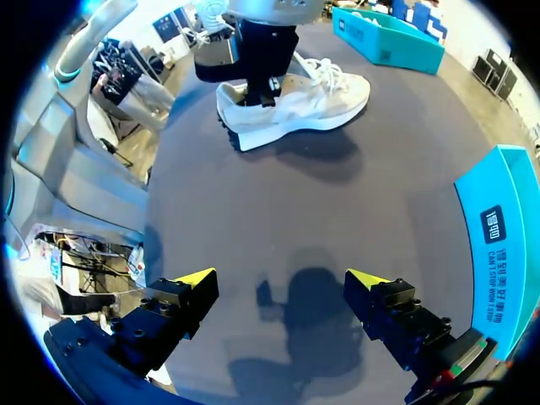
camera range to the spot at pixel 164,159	349 millimeters
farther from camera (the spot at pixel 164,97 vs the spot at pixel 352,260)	The spot at pixel 164,97
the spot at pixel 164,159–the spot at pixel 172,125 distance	123 millimeters
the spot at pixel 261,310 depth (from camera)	223 millimeters
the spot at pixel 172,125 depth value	387 millimeters
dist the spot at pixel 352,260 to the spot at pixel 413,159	214 millimeters
